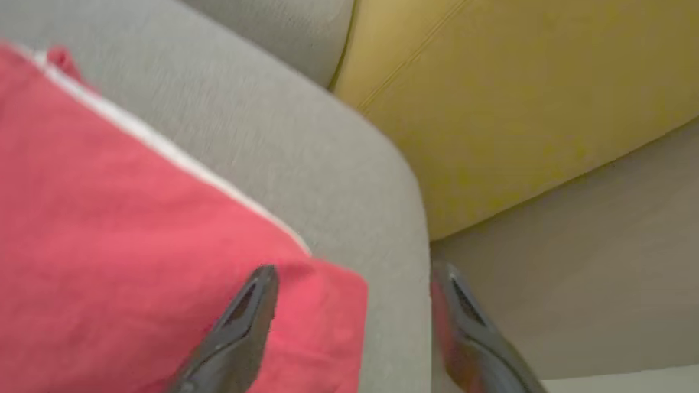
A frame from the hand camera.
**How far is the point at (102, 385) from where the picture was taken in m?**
It's roughly 0.104 m from the lens.

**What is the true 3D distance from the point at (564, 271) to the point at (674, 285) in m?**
I get 0.113 m.

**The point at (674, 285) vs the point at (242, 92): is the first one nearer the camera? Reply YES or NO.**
NO

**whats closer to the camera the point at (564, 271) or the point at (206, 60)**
The point at (206, 60) is the nearer one.

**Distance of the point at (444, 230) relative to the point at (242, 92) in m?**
roughly 0.417 m

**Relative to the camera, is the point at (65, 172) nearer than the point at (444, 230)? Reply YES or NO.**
YES

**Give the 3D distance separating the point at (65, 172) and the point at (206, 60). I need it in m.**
Around 0.179 m.

